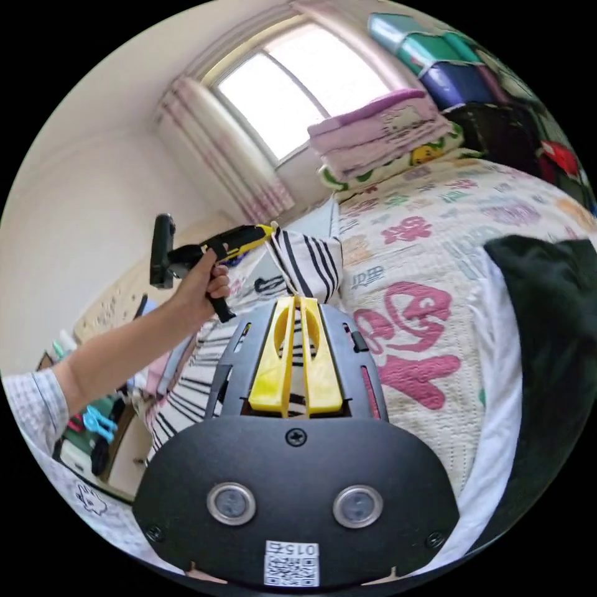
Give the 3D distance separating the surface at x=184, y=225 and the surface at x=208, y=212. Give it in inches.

Straight line: 17 in.

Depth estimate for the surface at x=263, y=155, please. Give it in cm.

Approximately 160 cm.

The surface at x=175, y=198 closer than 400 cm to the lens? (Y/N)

Y

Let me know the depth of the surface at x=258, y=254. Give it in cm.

The camera is 139 cm from the surface at x=258, y=254.

